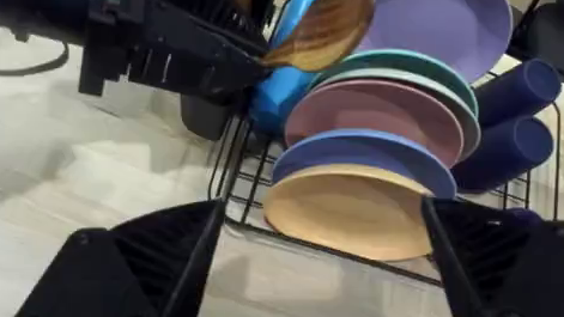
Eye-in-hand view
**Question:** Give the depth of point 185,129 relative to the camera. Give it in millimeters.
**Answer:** 491

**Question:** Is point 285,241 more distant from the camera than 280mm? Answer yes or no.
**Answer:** Yes

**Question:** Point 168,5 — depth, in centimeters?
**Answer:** 28.8

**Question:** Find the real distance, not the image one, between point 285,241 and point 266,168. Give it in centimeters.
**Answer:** 8.4

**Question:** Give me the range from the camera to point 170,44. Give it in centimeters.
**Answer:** 26.8

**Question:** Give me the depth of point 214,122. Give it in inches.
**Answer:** 16.3

